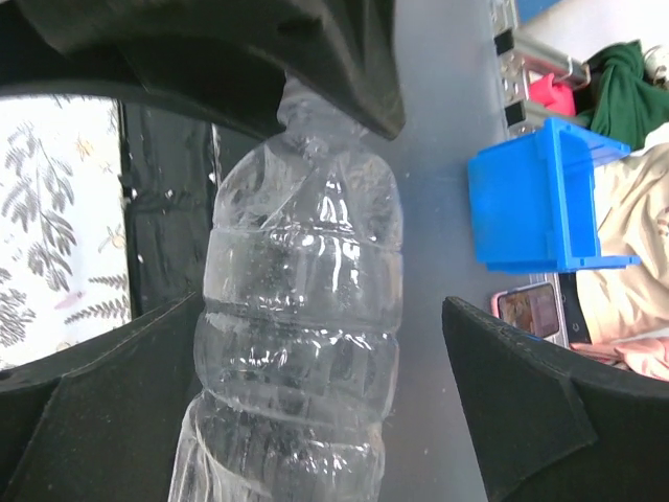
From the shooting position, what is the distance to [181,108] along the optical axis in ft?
0.38

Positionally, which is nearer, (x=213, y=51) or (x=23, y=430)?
(x=23, y=430)

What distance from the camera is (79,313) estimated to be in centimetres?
25.1

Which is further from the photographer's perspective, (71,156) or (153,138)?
(153,138)

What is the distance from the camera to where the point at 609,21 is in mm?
1590

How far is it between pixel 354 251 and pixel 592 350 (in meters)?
0.81

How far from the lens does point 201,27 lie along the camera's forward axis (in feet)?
0.23

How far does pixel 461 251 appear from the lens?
485 mm

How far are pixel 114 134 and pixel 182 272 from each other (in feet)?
0.34

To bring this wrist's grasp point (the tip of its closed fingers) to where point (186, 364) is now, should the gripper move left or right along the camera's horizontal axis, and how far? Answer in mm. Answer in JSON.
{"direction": "left", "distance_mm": 44}

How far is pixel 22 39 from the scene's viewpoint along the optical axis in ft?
0.25

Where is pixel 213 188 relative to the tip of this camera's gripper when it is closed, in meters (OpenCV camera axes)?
(-0.085, -0.068, 0.163)

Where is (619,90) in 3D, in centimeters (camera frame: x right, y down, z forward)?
(50.2, -28.1, 69.4)

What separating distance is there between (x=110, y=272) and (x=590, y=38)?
2044 mm

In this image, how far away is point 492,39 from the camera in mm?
592

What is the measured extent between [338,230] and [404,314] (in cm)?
32.3

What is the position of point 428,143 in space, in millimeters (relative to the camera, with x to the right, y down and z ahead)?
(118, -128, 473)

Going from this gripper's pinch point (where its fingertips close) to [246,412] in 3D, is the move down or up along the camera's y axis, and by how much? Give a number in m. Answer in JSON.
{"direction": "down", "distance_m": 0.022}

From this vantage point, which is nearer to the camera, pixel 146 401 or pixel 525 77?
pixel 146 401

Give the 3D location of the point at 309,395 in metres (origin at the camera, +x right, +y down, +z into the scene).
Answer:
(-0.004, 0.035, 0.102)

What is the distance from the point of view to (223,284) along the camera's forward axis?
116 mm

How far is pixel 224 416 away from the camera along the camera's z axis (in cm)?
10.6

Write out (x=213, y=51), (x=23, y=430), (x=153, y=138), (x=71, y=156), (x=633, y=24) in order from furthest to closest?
(x=633, y=24) → (x=153, y=138) → (x=71, y=156) → (x=213, y=51) → (x=23, y=430)

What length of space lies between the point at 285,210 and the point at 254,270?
18 mm

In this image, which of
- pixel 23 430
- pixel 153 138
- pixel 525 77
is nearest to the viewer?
pixel 23 430

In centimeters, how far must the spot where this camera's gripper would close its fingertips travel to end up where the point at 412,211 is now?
31.4

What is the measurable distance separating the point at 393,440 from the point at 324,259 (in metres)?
0.34
